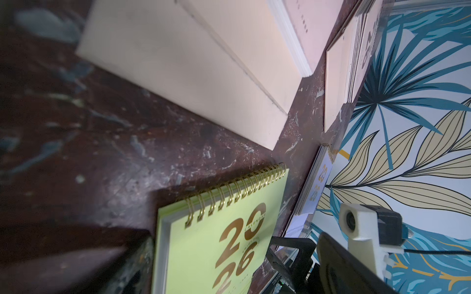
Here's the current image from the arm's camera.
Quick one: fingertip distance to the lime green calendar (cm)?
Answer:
2.4 centimetres from the fingertips.
